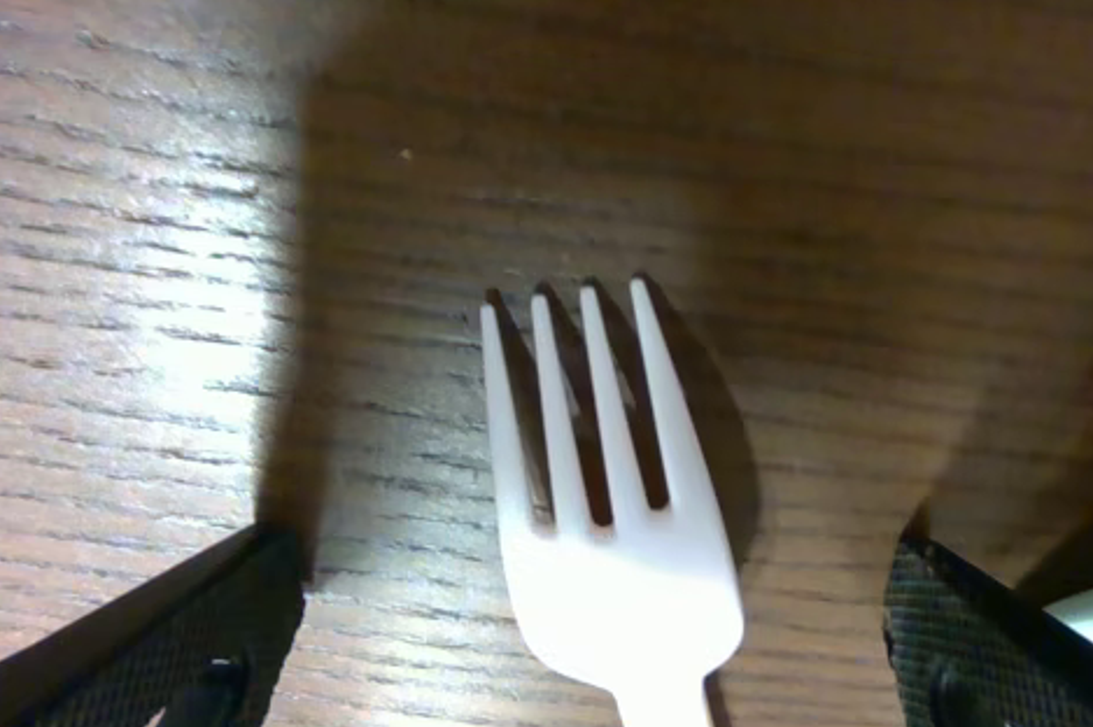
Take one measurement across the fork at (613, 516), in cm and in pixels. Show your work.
Physical span ≈ 2.4 cm
Edge pixels: (500, 539), (715, 497)
Span in pixels = √((715 - 500)² + (539 - 497)²) = 219 px
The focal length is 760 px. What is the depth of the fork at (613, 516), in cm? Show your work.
Depth = focal length × physical span / span in pixels = 760 × 2.4 / 219 = 8.3 cm
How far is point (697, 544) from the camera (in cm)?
7.9
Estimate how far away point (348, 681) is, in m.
0.11
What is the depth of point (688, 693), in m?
0.10
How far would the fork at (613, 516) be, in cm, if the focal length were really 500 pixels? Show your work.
Depth = focal length × physical span / span in pixels = 500 × 2.4 / 219 = 5.5 cm
